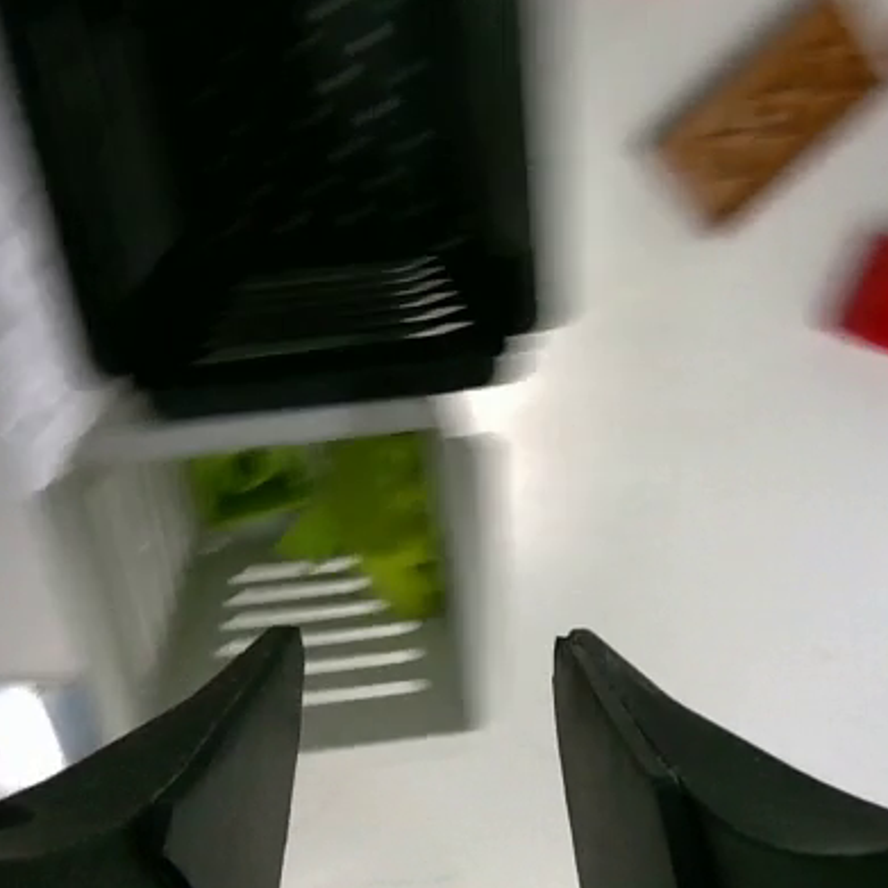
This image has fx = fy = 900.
Question: Please tell me the depth of the black bin located at x=282, y=160 as seen from the camera. In mm, please.
Answer: 234 millimetres

Question: Relative to my fingertips, how far to the side is the black bin located at x=282, y=160 in mm?
Answer: Left 38 millimetres

